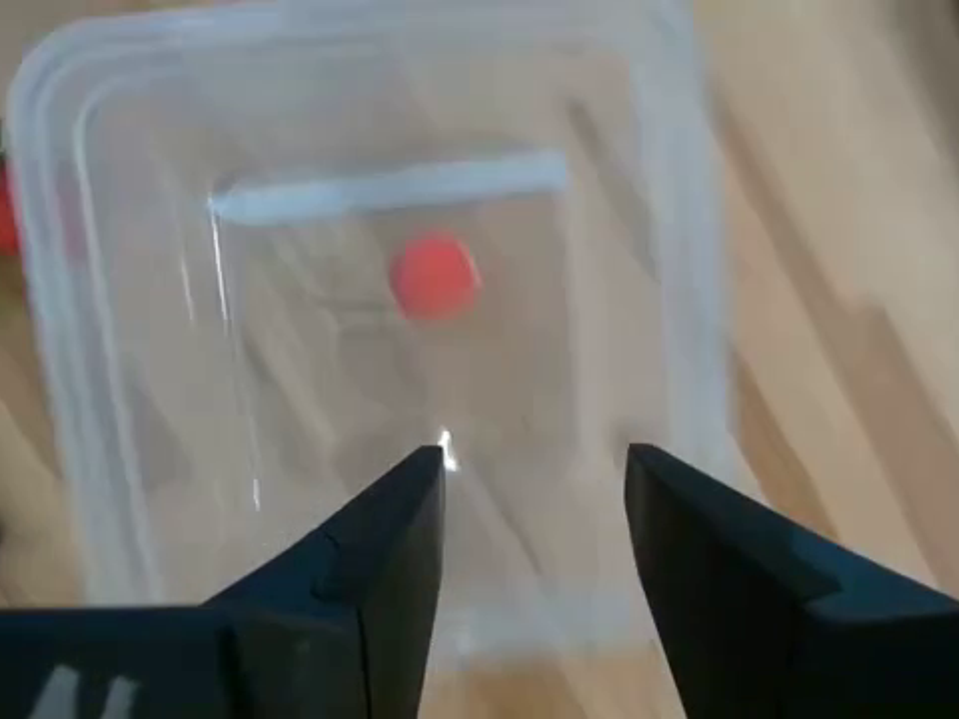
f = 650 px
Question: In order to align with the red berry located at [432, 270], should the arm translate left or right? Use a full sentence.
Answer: To center on the red berry located at [432, 270], the arm must translate left.

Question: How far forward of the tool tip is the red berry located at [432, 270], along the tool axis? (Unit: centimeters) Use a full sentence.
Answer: The approach depth from the fingertips to the red berry located at [432, 270] is about 12.5 centimeters.

